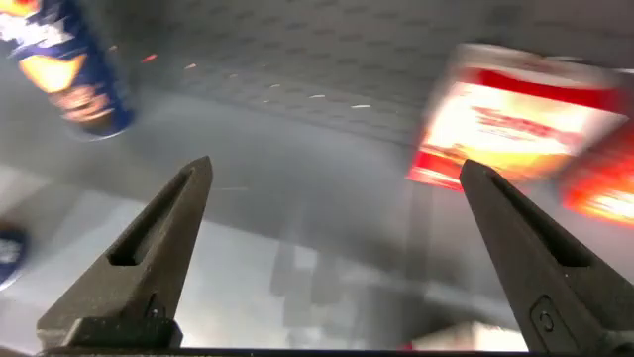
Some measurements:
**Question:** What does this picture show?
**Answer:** A blurry view past two dark gripper fingers shows a grey surface with a blue cylindrical container on the left and red-and-white packages on the right.

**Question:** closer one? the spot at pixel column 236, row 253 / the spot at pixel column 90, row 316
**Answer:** The spot at pixel column 90, row 316

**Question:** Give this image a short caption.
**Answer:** Gripper above packaged goods on a grey surface

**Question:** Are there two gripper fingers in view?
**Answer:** Yes, two dark ones.

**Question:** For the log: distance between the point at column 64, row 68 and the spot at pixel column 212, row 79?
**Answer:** Roughly 148 mm

